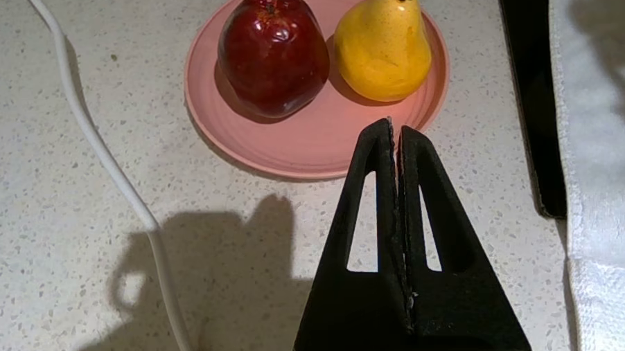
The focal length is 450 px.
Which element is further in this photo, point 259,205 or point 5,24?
point 5,24

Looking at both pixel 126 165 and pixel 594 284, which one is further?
pixel 126 165

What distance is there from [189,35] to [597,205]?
0.33m

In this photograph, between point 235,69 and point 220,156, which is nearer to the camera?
point 235,69

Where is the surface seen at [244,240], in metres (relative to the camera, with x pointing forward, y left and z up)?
(0.292, 0.042, -0.041)

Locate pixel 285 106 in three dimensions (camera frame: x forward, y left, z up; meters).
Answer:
(0.294, 0.018, 0.045)

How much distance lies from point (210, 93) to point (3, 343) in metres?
0.19

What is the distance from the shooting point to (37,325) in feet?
0.90

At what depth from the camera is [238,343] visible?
0.26m

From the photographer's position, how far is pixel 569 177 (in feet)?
0.97

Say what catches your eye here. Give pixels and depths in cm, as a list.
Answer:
- red apple (271,50): 26.7 cm
- pink plate (311,145): 31.6 cm
- yellow pear (384,43): 27.9 cm

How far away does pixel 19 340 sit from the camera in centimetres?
27.0

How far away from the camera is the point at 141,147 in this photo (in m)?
0.33

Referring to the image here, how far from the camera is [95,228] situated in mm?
299

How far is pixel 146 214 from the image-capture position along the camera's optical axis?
0.984 ft

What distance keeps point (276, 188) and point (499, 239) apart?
5.94 inches

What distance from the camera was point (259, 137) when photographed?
0.32 meters

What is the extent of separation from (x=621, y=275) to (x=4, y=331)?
36.7cm
